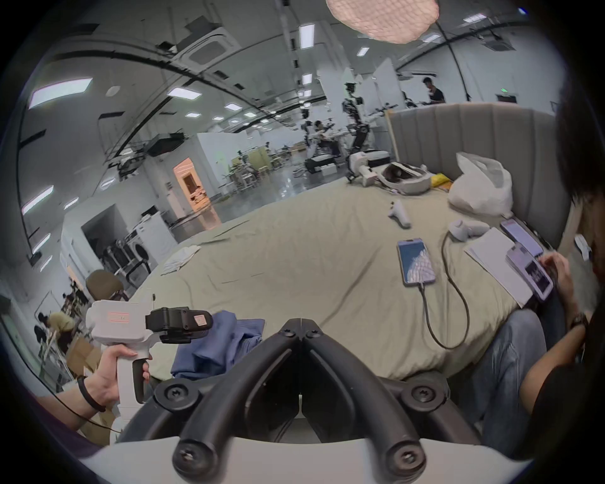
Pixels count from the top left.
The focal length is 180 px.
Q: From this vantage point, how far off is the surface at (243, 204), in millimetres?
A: 4147
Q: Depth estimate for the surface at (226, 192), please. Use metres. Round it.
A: 6.43
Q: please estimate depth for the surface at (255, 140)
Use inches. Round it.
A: 262
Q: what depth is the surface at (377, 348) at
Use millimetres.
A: 256
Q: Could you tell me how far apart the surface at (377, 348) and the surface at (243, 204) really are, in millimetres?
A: 4336
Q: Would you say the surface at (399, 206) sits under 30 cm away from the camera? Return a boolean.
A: false
